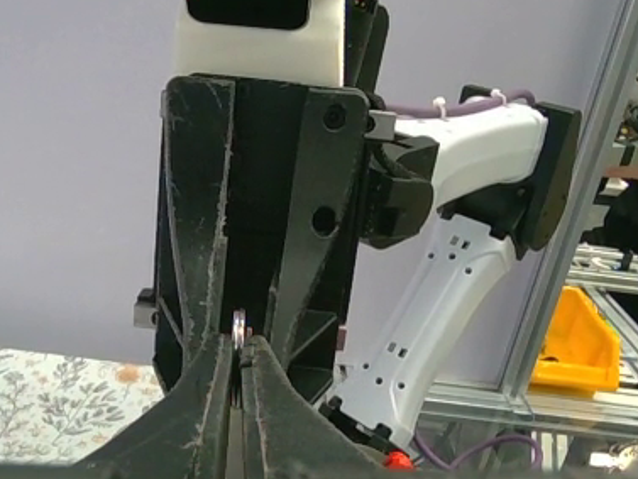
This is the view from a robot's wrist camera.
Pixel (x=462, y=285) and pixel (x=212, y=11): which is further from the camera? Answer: Pixel (x=462, y=285)
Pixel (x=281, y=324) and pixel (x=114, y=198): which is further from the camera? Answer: Pixel (x=114, y=198)
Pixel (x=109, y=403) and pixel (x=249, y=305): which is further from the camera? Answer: Pixel (x=109, y=403)
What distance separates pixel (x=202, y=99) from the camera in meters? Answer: 0.204 m
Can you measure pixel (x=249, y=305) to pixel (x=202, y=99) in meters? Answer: 0.069 m
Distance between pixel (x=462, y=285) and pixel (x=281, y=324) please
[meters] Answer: 0.386 m
